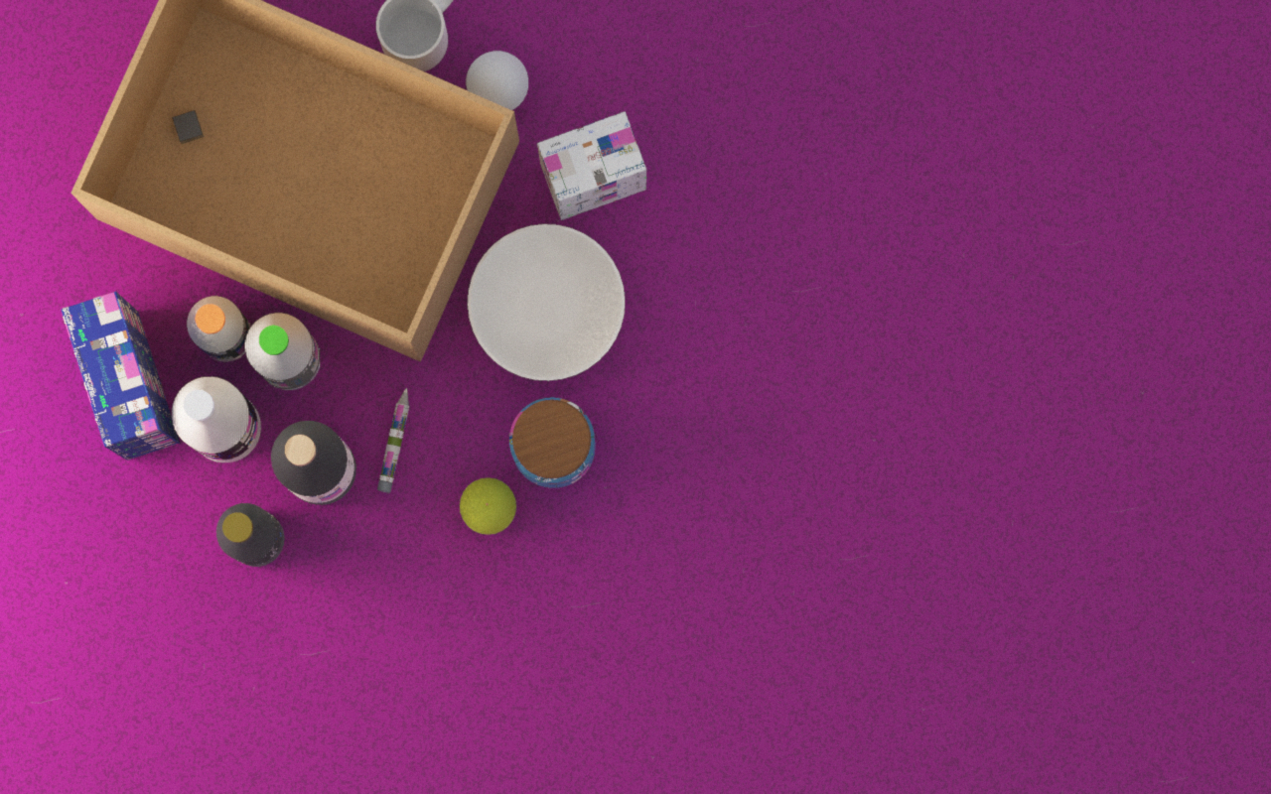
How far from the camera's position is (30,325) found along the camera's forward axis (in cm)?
476.8

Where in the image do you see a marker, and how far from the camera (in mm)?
(393, 444), 4743 mm

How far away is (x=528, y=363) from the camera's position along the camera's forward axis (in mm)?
4738

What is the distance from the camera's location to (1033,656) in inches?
186.61

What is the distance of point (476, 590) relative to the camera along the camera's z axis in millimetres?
4745

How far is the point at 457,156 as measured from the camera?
4.780 metres

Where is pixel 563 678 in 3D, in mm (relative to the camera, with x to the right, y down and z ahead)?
(-76, 299, 4738)

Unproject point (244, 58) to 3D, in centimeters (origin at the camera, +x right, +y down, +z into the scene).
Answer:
(-42.0, -36.4, 478.9)

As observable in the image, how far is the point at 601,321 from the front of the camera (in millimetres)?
4748

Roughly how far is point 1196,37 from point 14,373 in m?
1.317

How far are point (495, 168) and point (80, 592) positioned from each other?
2.092ft

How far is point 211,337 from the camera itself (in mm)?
4617

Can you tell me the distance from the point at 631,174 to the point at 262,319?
1.345 ft

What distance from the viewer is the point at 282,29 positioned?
466.7 cm

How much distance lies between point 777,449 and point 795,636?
201 mm
